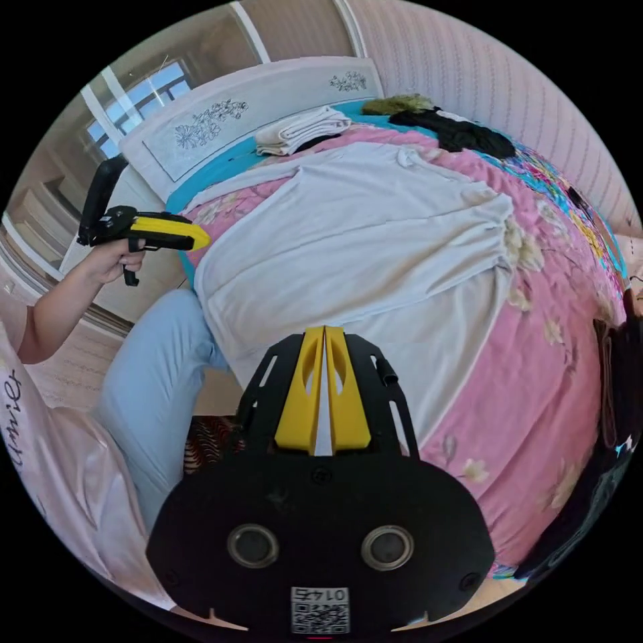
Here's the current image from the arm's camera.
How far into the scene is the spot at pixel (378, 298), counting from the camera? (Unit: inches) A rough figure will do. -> about 8 inches
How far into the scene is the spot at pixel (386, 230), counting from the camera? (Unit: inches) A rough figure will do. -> about 10 inches
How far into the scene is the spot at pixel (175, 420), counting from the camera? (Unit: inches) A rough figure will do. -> about 10 inches
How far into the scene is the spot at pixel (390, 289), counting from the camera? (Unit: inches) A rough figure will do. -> about 8 inches
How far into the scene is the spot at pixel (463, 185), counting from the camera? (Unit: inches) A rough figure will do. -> about 10 inches
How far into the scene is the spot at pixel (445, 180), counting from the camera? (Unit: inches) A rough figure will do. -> about 11 inches
